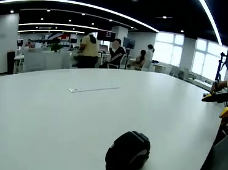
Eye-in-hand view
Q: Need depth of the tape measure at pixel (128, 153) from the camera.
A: 18.5cm.
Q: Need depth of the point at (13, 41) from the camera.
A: 359.1cm.
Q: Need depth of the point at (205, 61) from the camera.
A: 463.6cm.
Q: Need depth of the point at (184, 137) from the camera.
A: 35.0cm.
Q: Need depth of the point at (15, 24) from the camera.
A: 343.7cm.
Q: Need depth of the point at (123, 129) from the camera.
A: 35.8cm.
